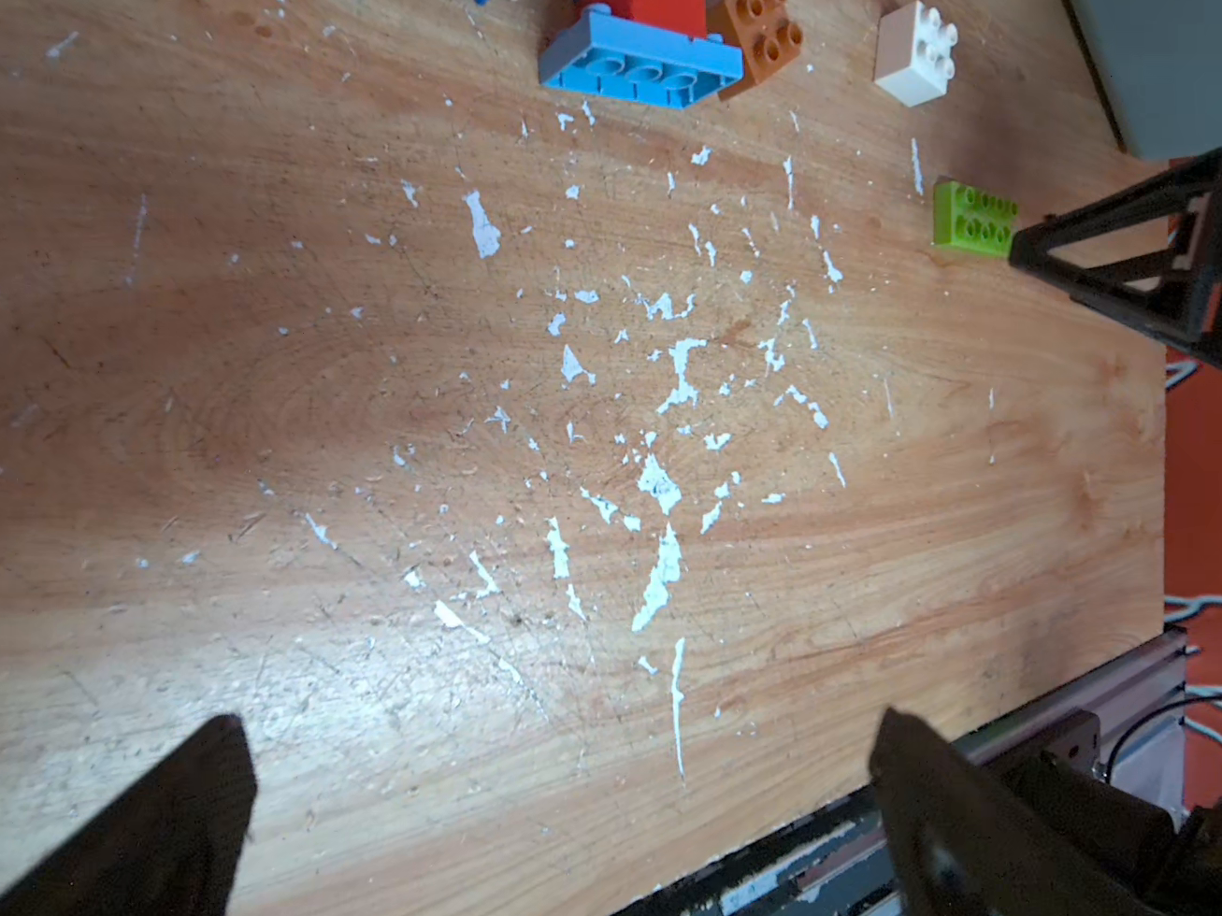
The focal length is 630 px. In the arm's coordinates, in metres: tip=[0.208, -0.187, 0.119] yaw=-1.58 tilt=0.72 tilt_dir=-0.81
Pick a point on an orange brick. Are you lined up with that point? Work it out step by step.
Orange brick: pixel (749, 18)
Spot straight below the gripper: (364, 576)
Offset right in the image: about 0.133 m
Offset up in the image: about 0.180 m
Image right, in the arm's axes = (cos(yaw), sin(yaw)) = (cos(-1.58), sin(-1.58)) = (-0.009, -1.000)
Image up, in the arm's axes = (-sin(yaw), cos(yaw)) = (1.000, -0.009)
Move = offset right * image right + offset up * image up = 0.133 * (-0.009, -1.000) + 0.180 * (1.000, -0.009) = (0.179, -0.135) m
Target = tip + move = (0.208, -0.187) + (0.179, -0.135) = (0.387, -0.322) m
Distance to move = sqrt(0.179^2 + (-0.135)^2) = 0.224 m
Lined up (within 0.02 m)? 0.224 >= 0.02, so no
